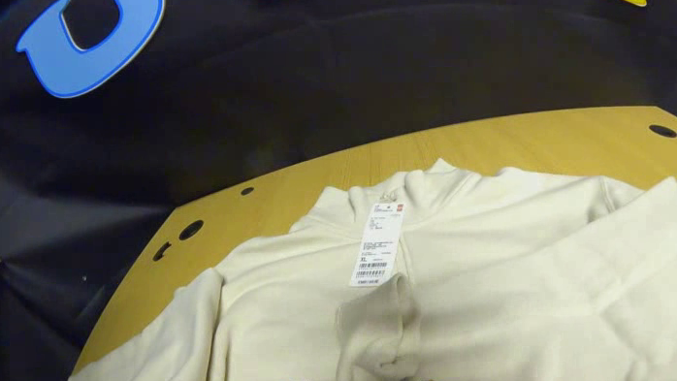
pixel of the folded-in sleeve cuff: <377, 353>
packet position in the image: Packet not found.
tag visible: True.
